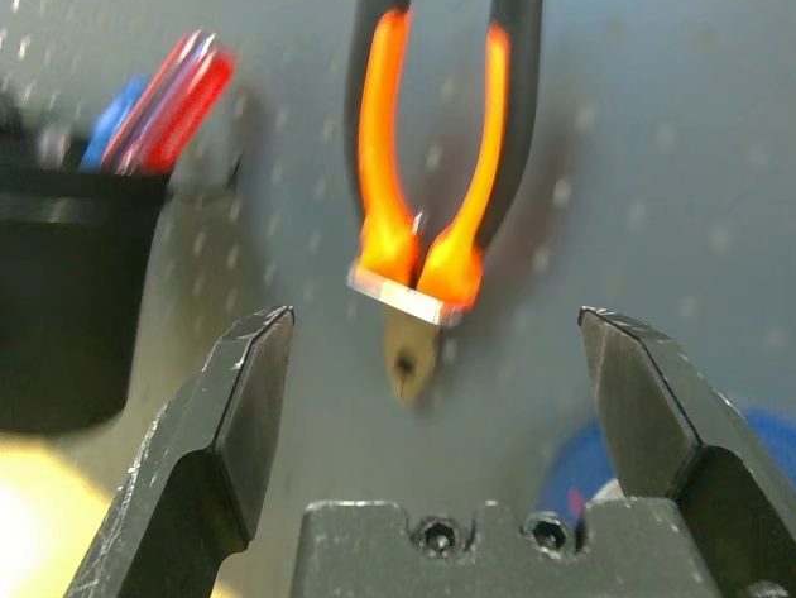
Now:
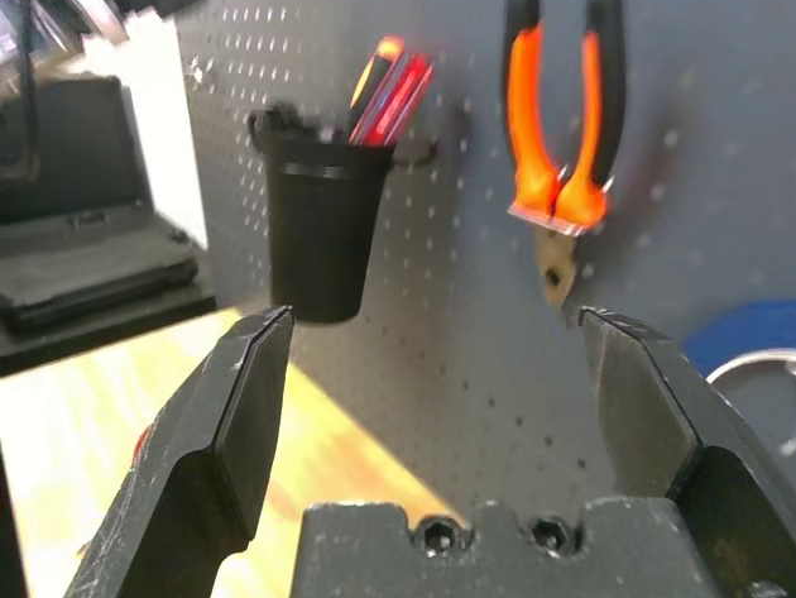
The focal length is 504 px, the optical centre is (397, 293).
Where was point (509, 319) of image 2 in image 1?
[344, 408]
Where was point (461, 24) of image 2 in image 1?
[273, 8]
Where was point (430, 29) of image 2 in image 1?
[226, 9]
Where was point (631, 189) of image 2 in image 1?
[504, 257]
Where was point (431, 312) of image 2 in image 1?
hidden
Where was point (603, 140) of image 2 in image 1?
[490, 192]
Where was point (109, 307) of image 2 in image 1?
out of view
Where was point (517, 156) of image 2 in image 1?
[366, 199]
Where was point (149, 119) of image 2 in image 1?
out of view
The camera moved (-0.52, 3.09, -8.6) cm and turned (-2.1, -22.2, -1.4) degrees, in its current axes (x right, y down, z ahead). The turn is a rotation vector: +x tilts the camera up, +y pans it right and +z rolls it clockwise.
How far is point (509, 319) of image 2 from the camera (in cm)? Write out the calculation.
Match in image 1: (344, 408)
Lens distortion: small
Corrected for the turn = (344, 408) rotated by (2.1, 22.2, 1.4) degrees = (540, 393)
Shift in y = 393 - 319 = 74 px
Pixels from centre = 393 - 293 = 100 px
Depth = (focal length * move down - pixels from centre * move ahead) / shift = (504 * 3.09 - 100 * (-8.6)) / 74 = (1557.36 - (-860)) / 74 = 2417.36 / 74 = 32.7 cm
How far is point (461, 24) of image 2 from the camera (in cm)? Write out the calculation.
Match in image 1: (273, 8)
Lens distortion: small
Corrected for the turn = (273, 8) rotated by (2.1, 22.2, 1.4) degrees = (478, -13)
Shift in y = -13 - 24 = -37 px
Pixels from centre = -13 - 293 = -306 px
Depth = (focal length * move down - pixels from centre * move ahead) / shift = (504 * 3.09 - (-306) * (-8.6)) / (-37) = (1557.36 - 2631.6) / (-37) = -1074.24 / (-37) = 29.0 cm
